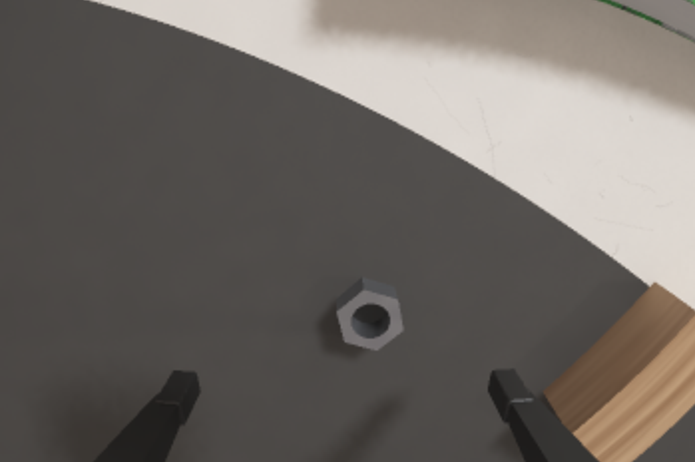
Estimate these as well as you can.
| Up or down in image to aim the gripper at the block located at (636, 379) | Down |
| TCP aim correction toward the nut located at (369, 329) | 0.8 cm right; 0.1 cm up |
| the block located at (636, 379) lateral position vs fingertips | 10.4 cm right |
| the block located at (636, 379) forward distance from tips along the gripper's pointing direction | 1.0 cm |
